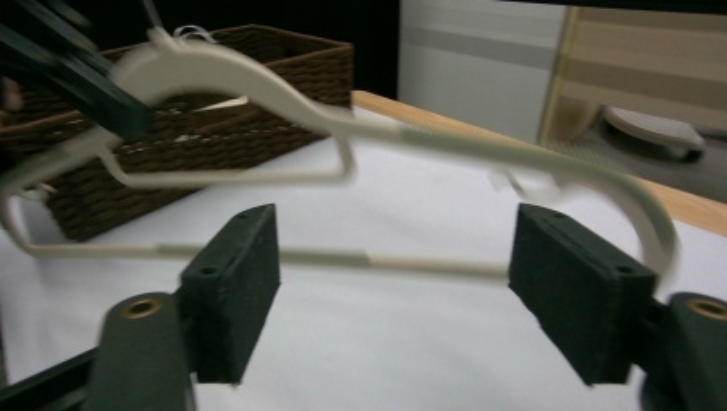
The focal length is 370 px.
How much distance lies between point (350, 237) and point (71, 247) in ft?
0.912

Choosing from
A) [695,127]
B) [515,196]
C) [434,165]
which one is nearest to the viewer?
[515,196]

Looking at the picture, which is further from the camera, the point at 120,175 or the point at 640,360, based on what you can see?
the point at 120,175

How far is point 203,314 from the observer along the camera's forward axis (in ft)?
0.234

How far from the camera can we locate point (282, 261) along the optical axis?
1.077 feet

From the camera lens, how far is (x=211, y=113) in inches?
15.97

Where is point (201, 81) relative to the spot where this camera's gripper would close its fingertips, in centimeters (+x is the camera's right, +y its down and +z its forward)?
(-8.4, -6.5, 6.1)

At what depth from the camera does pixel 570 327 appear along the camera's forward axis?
3.29 inches

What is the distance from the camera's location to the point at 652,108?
1.197 m

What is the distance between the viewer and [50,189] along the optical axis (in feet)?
1.103

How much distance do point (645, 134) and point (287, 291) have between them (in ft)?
5.983

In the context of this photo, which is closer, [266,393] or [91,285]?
[266,393]

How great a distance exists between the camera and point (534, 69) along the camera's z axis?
54.18 inches

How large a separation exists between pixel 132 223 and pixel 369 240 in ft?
0.839

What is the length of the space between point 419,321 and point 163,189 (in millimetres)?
307

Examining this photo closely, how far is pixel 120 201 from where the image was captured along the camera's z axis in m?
0.379

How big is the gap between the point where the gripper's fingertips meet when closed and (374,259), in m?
0.213

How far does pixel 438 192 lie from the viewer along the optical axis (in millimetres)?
412

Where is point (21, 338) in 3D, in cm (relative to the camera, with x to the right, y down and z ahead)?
(-26.3, 10.3, 28.6)

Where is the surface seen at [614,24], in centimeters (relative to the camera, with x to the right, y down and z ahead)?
(80.3, -57.5, 117.7)

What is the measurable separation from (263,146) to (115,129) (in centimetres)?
28.2

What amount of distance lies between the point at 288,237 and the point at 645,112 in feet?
4.456

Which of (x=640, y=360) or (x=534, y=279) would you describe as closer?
(x=640, y=360)

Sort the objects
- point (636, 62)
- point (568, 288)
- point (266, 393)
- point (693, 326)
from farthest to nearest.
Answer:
point (636, 62), point (266, 393), point (568, 288), point (693, 326)

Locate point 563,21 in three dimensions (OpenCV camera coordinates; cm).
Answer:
(67.6, -62.0, 124.6)

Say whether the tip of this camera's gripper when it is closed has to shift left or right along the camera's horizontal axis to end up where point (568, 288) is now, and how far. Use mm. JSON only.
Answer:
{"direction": "right", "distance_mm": 38}

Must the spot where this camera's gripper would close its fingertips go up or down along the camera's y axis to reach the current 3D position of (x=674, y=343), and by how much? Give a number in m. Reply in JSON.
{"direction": "down", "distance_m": 0.017}
